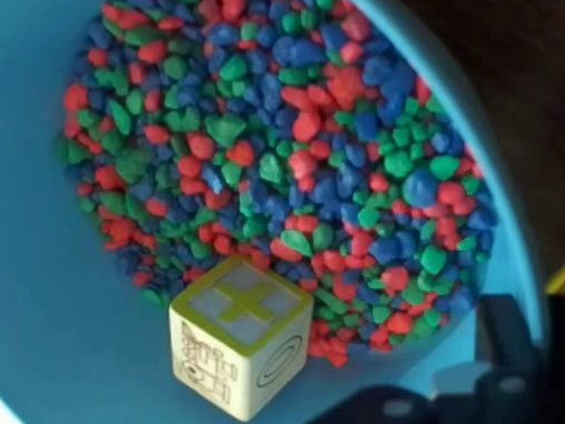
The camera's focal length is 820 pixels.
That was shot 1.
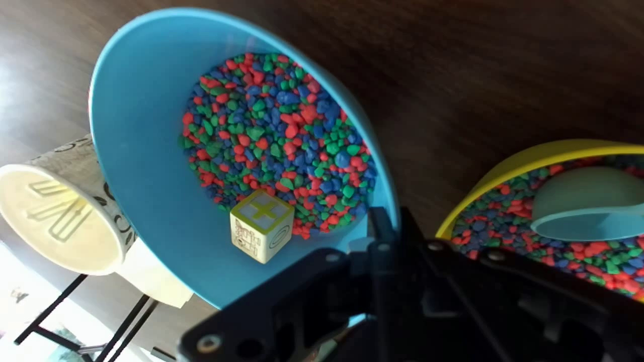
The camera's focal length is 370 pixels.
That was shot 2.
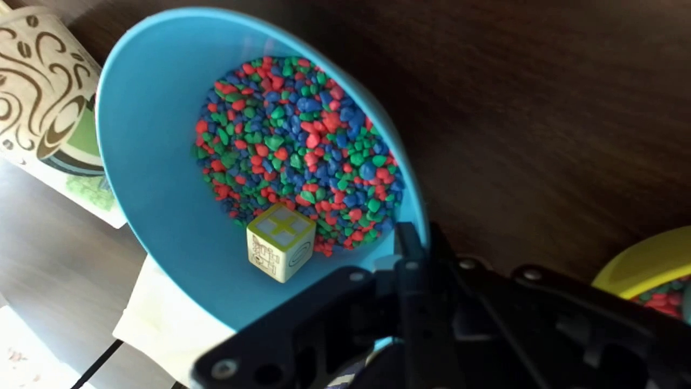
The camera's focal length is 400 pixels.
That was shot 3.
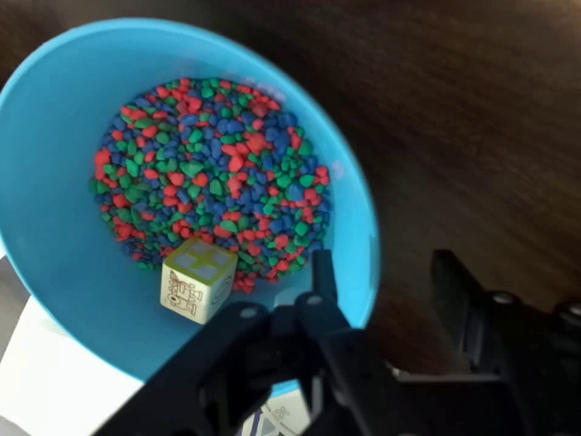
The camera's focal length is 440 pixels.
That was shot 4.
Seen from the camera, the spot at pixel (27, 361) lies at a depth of 13.7 inches.
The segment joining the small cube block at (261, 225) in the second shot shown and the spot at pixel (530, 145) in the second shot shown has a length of 7.2 inches.
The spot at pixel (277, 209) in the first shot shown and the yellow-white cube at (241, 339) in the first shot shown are 1.5 inches apart.
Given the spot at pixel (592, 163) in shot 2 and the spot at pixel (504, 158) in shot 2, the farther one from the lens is the spot at pixel (504, 158) in shot 2.
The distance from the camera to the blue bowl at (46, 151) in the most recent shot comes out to 8.4 inches.
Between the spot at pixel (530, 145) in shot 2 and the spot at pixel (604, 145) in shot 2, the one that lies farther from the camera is the spot at pixel (530, 145) in shot 2.
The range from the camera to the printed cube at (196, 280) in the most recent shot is 8.7 inches.
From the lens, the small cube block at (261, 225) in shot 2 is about 9.1 inches away.
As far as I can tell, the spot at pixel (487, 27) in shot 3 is 7.6 inches from the camera.
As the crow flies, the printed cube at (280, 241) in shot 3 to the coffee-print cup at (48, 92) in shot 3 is 6.3 inches.
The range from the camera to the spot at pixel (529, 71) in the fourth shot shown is 7.2 inches.
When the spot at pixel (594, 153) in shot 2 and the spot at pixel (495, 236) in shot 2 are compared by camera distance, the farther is the spot at pixel (495, 236) in shot 2.
